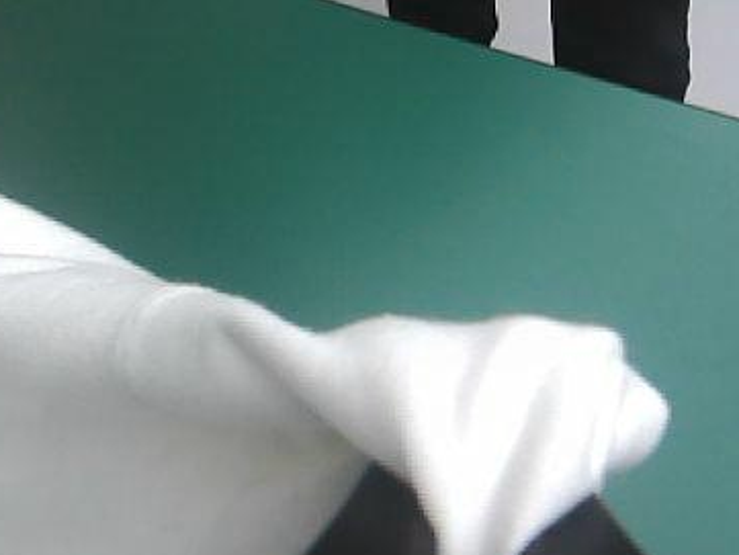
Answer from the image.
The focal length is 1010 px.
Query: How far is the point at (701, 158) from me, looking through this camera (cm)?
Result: 54.2 cm.
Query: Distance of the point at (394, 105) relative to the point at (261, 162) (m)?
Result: 0.081 m.
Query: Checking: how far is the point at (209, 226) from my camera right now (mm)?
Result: 511 mm.
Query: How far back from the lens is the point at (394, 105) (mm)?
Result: 554 mm.
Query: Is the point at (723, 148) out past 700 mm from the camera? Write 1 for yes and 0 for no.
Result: 0
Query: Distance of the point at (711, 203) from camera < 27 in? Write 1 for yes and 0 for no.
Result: 1
